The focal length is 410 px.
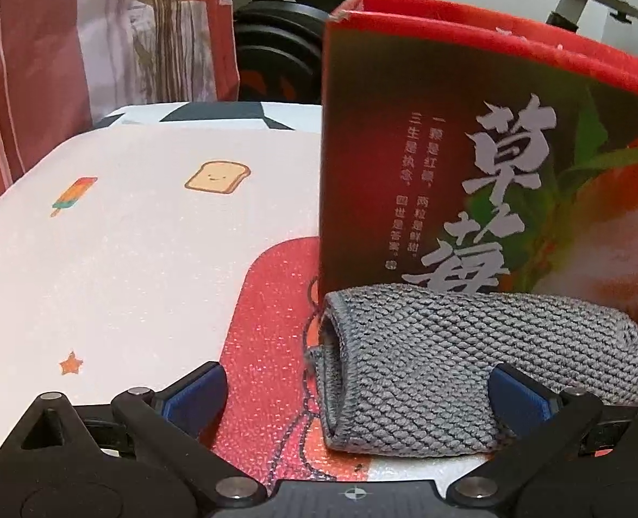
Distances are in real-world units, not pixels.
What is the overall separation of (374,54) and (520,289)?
0.109m

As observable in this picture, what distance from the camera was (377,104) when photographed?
0.114 m

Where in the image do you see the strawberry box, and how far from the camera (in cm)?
(555, 166), 11.6 cm

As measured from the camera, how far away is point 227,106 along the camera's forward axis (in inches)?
16.62

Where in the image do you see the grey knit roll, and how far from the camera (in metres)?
(451, 367), 0.131 metres

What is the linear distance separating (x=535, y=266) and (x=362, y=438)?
0.306 feet

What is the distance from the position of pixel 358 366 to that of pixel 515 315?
6.4 centimetres

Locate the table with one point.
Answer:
(109,242)

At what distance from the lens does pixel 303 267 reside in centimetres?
21.4

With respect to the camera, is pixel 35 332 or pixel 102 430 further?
pixel 35 332

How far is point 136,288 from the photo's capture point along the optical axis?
0.651ft

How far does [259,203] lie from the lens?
260 millimetres

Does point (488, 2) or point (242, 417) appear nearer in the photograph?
point (242, 417)

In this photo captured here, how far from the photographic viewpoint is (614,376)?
0.407ft

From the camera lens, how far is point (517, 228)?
134mm

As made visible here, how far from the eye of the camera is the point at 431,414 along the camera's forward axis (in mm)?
125

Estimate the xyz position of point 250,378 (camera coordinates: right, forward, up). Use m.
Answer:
(-0.029, 0.161, -0.049)

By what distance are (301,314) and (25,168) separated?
315 millimetres

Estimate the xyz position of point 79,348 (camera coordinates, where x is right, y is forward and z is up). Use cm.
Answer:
(-11.6, 16.6, -4.1)

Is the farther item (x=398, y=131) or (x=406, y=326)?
(x=406, y=326)
